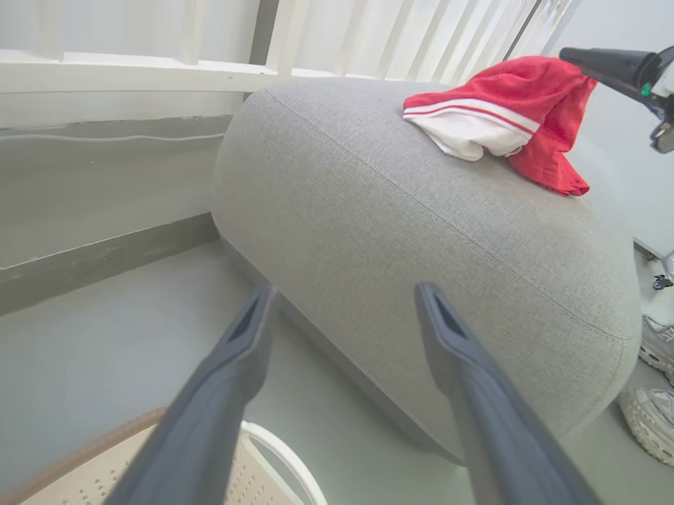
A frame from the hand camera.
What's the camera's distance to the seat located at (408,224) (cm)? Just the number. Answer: 35
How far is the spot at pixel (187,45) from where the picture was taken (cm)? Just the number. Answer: 58
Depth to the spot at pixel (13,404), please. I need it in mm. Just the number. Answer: 377
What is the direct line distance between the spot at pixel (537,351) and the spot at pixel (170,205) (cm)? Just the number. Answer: 59
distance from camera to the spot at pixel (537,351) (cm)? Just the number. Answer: 30
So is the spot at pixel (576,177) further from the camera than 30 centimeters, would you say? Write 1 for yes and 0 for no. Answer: 1
